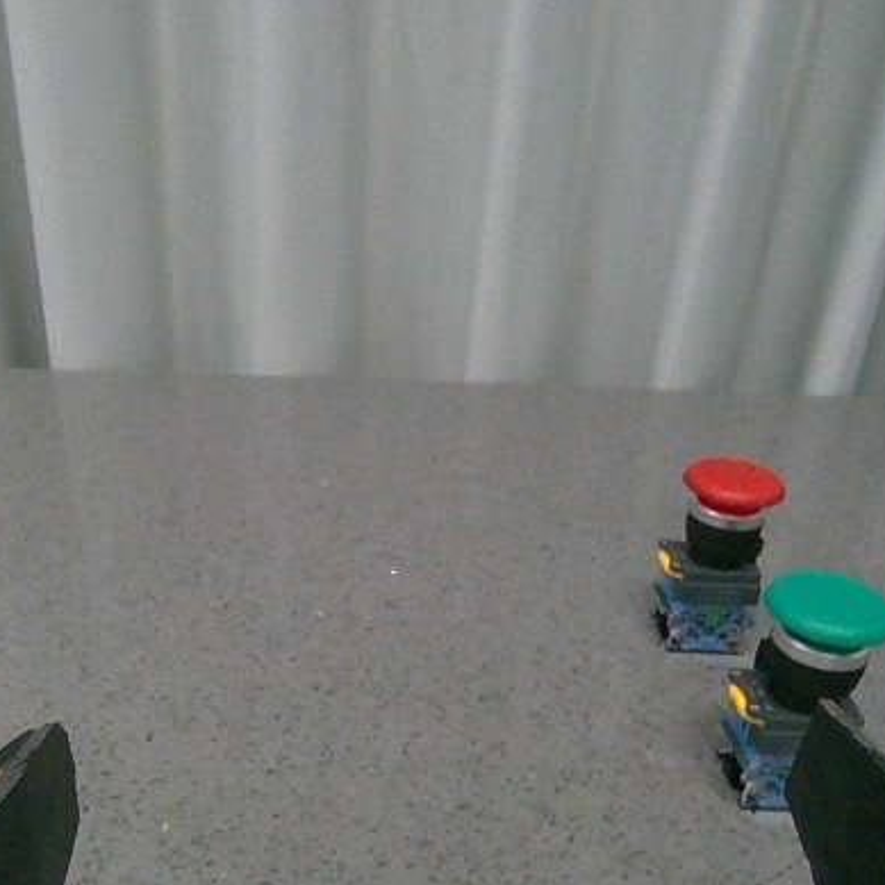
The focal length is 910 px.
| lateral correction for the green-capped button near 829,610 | right |
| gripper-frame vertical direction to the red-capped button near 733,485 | down |
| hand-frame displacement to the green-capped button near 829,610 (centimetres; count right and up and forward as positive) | 14, -8, 15 |
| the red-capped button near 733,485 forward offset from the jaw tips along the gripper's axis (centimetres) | 24 |
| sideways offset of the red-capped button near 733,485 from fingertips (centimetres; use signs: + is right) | 14 |
